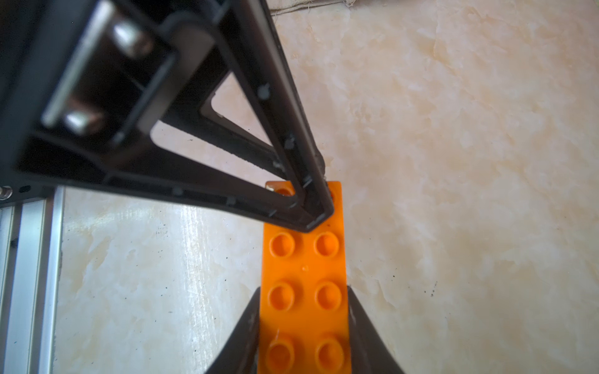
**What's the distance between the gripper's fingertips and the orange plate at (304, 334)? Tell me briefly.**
The gap from the gripper tips to the orange plate at (304, 334) is around 23 mm.

